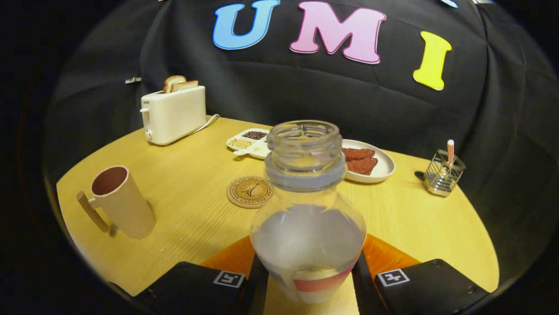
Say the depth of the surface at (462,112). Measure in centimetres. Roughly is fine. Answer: The surface at (462,112) sits 46 cm from the camera.
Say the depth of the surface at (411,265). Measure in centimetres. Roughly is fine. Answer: The surface at (411,265) sits 6 cm from the camera.
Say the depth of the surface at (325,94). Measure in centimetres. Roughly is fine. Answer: The surface at (325,94) sits 62 cm from the camera.
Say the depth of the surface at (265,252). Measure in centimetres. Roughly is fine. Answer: The surface at (265,252) sits 9 cm from the camera.
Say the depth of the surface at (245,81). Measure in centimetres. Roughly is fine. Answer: The surface at (245,81) sits 68 cm from the camera.
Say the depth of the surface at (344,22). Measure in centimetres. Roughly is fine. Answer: The surface at (344,22) sits 46 cm from the camera.
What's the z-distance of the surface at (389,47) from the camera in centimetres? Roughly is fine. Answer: The photo places the surface at (389,47) at a depth of 46 cm.
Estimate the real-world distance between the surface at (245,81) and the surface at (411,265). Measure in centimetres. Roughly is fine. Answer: The surface at (245,81) and the surface at (411,265) sit about 78 cm from each other.
